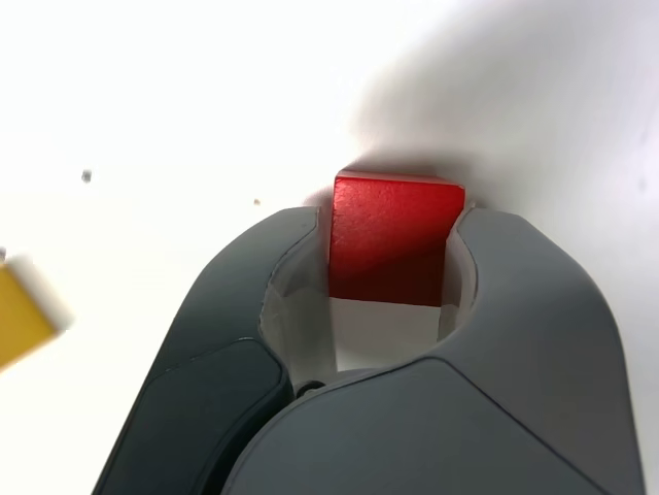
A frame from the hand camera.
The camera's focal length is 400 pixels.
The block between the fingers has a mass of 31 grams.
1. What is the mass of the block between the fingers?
31 grams
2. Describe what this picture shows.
A dark grey gripper has its two fingers around a red block on a white surface, with part of a yellow object at the left edge.
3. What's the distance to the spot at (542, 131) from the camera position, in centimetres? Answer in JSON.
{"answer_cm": 15.1}
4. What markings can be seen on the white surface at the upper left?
A few small dark specks
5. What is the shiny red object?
It is a block.
